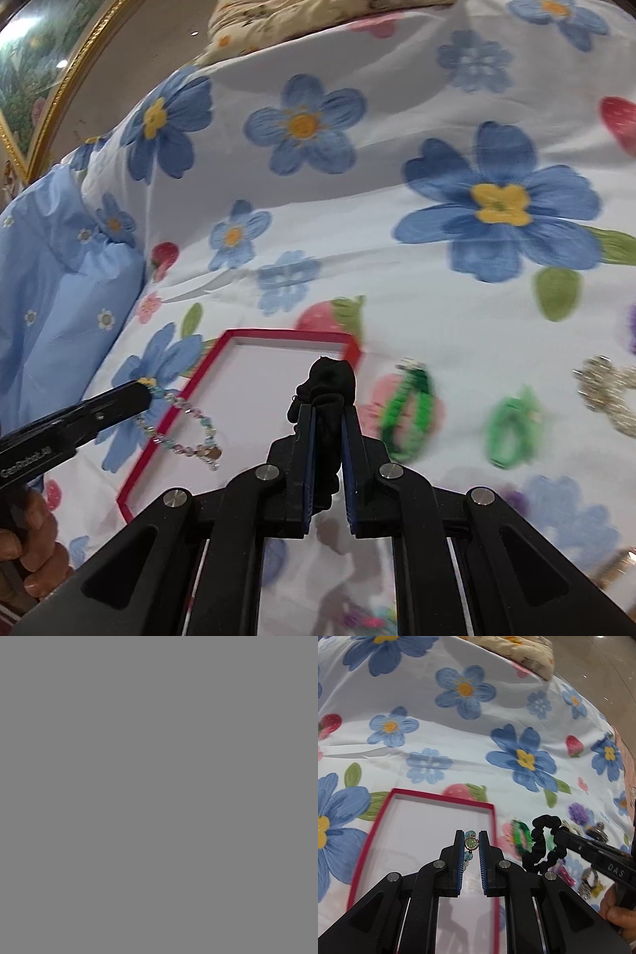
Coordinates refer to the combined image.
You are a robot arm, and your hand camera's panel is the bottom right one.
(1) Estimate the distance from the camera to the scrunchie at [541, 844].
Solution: About 200 mm.
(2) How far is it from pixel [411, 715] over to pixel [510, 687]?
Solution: It's about 308 mm.
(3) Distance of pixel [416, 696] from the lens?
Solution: That's 318 mm.
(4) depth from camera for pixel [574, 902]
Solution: 46 mm from the camera.
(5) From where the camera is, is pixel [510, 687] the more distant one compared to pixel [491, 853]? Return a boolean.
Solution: True
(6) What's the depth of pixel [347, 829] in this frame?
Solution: That's 191 mm.
